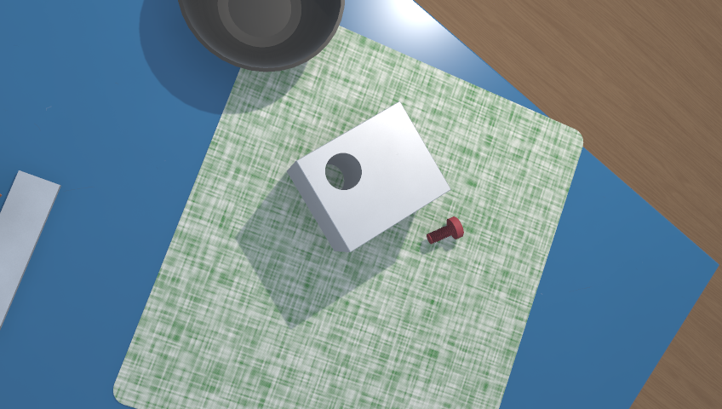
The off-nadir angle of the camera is 13°.
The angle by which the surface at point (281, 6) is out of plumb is 90°.
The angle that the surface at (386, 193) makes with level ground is 0°.
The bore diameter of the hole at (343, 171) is 2.8 cm.
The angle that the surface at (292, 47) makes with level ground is 44°.
